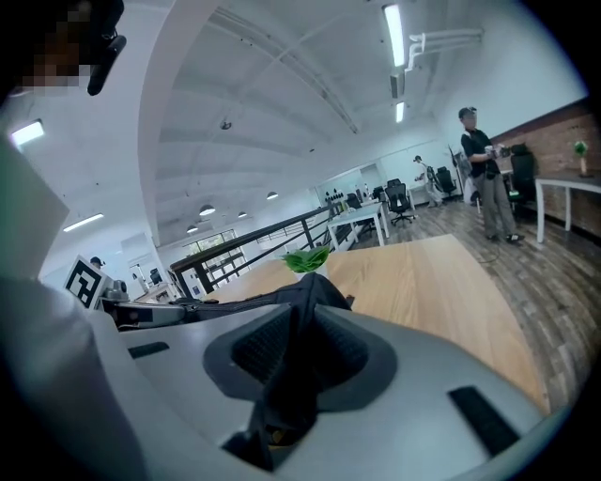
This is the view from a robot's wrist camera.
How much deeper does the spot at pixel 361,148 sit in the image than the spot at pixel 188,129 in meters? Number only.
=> 2.57
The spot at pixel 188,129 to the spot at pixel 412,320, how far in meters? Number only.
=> 4.15
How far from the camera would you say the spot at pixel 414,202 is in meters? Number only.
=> 4.15
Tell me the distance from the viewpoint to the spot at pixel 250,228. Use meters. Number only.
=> 6.46
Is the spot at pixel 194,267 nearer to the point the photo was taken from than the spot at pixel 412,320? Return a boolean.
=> False
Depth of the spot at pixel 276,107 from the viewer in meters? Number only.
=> 2.61
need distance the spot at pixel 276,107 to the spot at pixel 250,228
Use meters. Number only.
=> 5.05
